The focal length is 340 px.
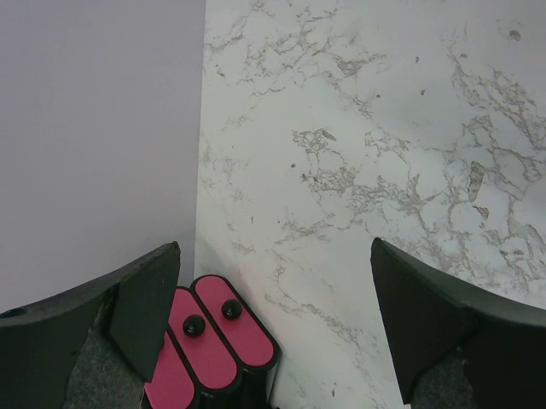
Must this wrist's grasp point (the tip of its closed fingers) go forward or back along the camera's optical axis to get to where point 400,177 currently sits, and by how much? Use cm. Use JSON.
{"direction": "forward", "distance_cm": 11.3}

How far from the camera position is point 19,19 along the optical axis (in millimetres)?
342

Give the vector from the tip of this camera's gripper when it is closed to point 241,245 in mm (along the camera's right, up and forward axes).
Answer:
(-53, -41, 352)

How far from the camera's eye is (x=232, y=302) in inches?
19.28

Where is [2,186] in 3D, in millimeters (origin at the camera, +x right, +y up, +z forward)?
(-339, 24, 407)

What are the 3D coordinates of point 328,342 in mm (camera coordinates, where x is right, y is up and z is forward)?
(57, -155, 379)

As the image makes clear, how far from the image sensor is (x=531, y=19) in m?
0.18

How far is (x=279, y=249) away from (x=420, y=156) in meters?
0.22

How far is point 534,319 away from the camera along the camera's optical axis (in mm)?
66

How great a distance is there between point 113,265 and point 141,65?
332 millimetres

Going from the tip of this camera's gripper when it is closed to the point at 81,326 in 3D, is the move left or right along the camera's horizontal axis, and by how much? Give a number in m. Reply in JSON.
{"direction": "left", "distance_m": 0.043}

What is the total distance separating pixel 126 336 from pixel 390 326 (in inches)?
3.61

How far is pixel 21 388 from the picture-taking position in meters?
0.06

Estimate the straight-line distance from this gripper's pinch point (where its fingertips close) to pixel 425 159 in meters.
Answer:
0.15

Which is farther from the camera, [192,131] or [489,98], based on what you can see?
[192,131]

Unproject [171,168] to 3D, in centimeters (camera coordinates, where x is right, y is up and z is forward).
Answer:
(-17.2, 6.1, 54.3)

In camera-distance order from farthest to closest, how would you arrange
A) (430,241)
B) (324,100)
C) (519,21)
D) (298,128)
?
(298,128) > (324,100) > (430,241) > (519,21)

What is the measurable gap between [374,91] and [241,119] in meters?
0.20

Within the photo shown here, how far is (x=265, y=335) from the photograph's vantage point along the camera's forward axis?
18.80 inches

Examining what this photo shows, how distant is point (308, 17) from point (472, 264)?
250mm

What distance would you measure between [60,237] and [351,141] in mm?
441

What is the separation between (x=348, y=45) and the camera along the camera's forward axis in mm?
276

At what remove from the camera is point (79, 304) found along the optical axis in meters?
0.08

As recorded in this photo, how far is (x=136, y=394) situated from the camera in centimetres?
10.4

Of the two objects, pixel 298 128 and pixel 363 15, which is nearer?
pixel 363 15

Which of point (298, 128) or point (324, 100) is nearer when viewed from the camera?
point (324, 100)

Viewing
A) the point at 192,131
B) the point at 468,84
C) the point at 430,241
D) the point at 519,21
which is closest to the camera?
the point at 519,21
